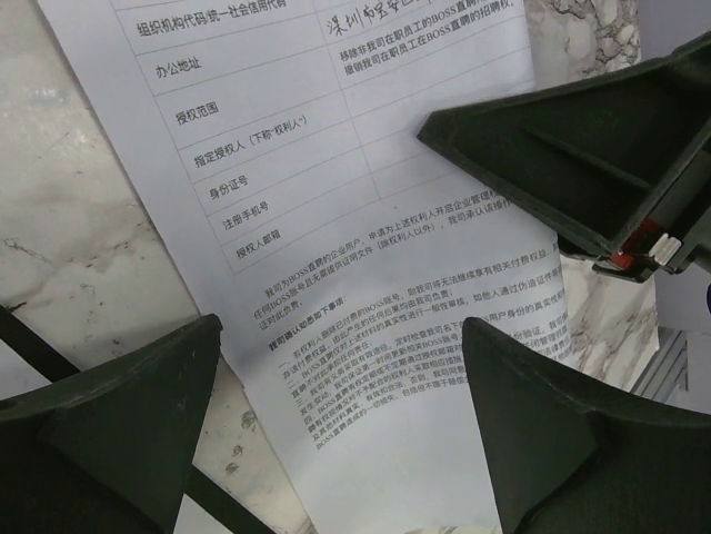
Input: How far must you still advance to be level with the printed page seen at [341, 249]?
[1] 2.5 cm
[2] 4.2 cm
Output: 2
